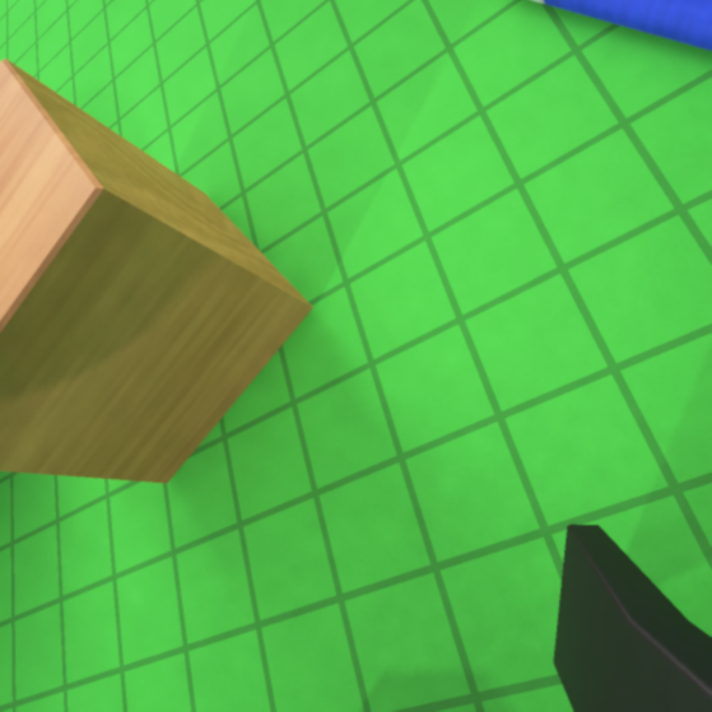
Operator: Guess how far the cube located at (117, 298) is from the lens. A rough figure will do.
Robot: 10 cm.
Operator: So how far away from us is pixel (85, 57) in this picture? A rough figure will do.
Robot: 22 cm.
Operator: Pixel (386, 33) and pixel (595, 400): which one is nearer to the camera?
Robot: Pixel (595, 400).
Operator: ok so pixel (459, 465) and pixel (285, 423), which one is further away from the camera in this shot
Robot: Pixel (285, 423).
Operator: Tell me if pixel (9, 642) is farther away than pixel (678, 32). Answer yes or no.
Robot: Yes.
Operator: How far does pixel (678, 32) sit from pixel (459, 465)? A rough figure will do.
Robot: 9 cm.
